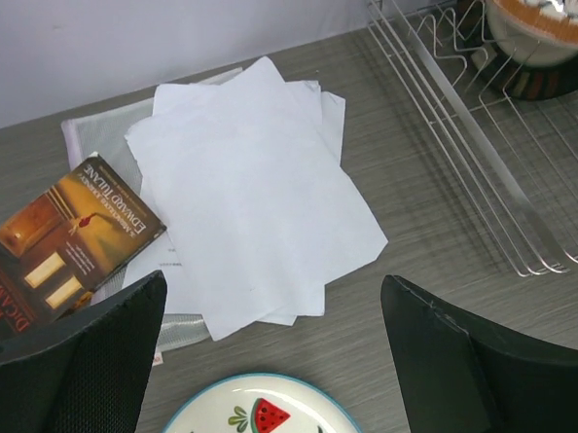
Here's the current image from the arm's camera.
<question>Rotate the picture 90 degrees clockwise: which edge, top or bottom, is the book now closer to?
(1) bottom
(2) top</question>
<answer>2</answer>
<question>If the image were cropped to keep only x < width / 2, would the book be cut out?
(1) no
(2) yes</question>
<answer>1</answer>
